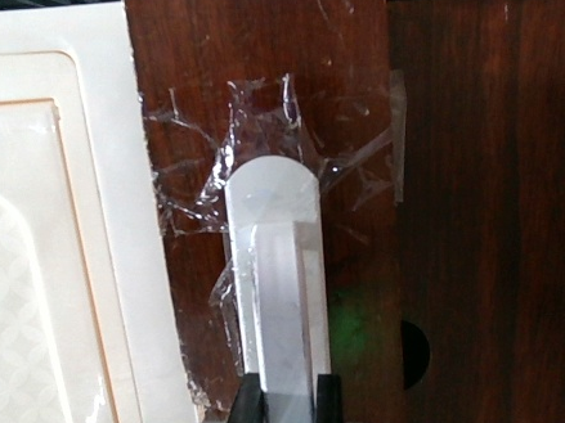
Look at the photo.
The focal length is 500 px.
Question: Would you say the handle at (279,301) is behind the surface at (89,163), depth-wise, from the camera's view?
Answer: no

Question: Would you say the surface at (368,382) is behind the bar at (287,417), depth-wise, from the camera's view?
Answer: yes

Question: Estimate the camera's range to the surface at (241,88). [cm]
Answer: About 15.7 centimeters from the camera.

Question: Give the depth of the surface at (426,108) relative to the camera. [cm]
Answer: Depth: 21.4 centimeters.

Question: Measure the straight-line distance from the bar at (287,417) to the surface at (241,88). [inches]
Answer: That's roughly 3.9 inches.

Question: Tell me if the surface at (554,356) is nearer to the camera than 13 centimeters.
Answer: no

